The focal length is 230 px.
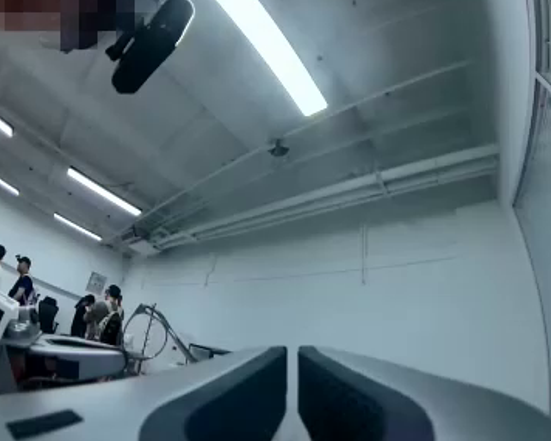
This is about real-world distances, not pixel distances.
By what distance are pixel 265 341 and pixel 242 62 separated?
2938mm

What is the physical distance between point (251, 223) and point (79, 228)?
4.642m

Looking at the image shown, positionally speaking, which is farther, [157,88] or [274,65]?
[157,88]

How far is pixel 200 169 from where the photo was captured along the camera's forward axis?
3.589m

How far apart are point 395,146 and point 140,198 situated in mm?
4646

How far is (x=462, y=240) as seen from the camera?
1.628 meters

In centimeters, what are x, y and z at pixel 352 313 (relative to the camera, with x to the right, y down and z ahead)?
(68.8, 84.0, 195.2)

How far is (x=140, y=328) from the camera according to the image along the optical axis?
4184 mm

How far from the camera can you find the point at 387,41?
65.96 inches

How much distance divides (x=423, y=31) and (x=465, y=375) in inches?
108.49

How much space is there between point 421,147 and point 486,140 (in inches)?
26.58

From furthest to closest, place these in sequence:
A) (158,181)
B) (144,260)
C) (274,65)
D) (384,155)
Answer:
(144,260), (158,181), (384,155), (274,65)

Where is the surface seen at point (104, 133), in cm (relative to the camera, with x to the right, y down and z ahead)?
(-266.9, -136.3, 314.9)

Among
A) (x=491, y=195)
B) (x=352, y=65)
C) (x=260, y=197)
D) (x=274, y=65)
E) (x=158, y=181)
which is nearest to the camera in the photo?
(x=274, y=65)

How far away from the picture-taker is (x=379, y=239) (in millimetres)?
2169

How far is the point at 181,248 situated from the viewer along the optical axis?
466.2 cm

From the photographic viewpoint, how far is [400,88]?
200.5 centimetres

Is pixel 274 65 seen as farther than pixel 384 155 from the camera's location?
No

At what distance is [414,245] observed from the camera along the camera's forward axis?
190.9cm

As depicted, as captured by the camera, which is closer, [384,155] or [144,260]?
[384,155]

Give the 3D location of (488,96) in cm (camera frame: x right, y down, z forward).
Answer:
(153.0, -93.6, 121.8)

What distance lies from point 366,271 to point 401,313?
20.47 inches

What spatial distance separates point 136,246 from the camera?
16.288ft
